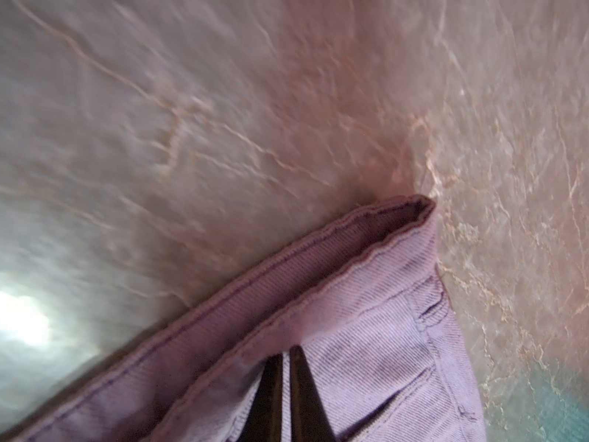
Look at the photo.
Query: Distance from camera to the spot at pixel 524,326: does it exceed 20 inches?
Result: No
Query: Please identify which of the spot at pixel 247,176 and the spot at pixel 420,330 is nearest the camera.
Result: The spot at pixel 247,176
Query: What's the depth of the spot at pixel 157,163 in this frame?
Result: 2.7 inches
